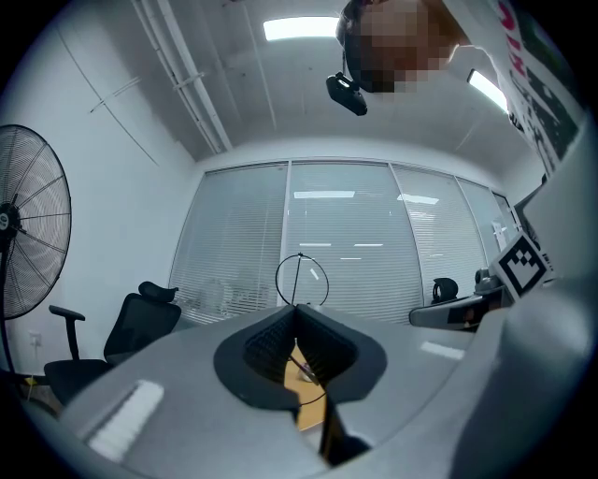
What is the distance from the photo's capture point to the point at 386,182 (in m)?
1.247

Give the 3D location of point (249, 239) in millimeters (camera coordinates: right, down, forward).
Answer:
(-399, 14, 1162)

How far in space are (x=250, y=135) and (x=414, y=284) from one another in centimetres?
262.3

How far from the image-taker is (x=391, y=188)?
3.994ft

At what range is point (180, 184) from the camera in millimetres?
1374

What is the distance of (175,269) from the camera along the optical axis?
3.681 feet

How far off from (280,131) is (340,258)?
1.878 meters

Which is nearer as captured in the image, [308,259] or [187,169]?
[308,259]

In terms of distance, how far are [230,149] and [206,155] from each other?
1.326 ft

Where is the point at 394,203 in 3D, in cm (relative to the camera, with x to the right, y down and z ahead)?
(93.3, -32.0, 115.3)

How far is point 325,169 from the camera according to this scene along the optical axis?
136.6cm

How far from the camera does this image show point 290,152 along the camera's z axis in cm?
150.7

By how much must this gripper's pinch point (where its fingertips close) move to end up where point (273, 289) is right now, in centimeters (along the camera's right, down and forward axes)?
(-17.4, 33.0, 87.9)

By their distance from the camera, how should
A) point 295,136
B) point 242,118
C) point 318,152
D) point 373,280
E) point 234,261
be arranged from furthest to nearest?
point 242,118
point 295,136
point 318,152
point 234,261
point 373,280

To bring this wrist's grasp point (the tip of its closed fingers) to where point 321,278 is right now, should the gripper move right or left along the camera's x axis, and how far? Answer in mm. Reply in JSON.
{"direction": "right", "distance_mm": 179}

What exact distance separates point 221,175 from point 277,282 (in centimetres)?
141.3

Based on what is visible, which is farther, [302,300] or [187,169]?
[187,169]

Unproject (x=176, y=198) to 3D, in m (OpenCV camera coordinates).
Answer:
(-1.377, -0.444, 1.302)

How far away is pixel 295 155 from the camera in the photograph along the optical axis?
4.850 ft

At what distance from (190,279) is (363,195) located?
177.9 cm

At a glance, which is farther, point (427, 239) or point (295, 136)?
point (295, 136)

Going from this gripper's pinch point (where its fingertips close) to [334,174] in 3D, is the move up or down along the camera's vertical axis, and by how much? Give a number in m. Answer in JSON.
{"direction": "up", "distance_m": 0.691}

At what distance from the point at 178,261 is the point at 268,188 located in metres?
1.163

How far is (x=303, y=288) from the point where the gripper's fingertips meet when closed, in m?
0.918

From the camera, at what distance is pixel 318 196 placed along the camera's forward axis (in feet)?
4.079

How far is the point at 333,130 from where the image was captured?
162.0cm

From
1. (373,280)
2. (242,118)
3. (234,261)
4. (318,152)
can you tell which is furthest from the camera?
(242,118)
